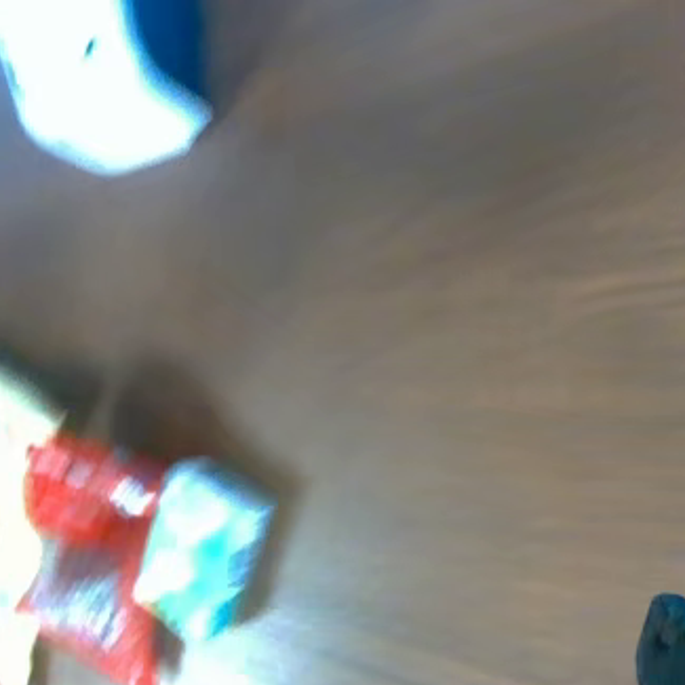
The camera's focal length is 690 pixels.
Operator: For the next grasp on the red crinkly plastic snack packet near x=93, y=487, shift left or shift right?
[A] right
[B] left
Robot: B
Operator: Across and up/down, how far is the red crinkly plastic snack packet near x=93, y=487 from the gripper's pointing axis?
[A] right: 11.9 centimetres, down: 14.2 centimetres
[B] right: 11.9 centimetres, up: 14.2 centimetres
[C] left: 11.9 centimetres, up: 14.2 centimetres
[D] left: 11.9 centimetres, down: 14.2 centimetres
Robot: D
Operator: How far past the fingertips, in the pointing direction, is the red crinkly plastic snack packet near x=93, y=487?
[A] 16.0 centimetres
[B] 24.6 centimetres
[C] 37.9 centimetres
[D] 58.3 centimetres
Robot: B
